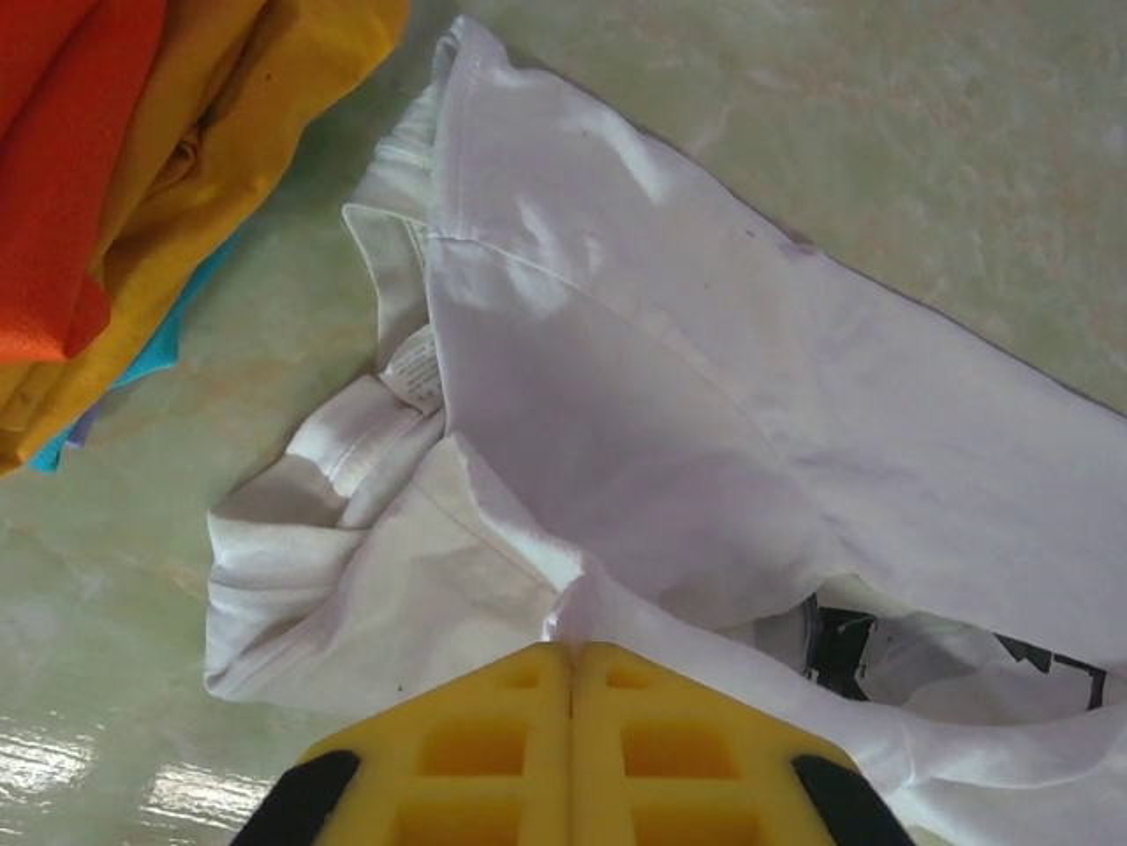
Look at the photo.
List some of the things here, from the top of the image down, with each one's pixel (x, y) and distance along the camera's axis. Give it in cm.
1. red-orange cloth: [76, 71]; 15.8 cm
2. mustard yellow cloth: [226, 103]; 18.4 cm
3. turquoise blue cloth: [161, 353]; 20.3 cm
4. purple cloth: [80, 430]; 21.4 cm

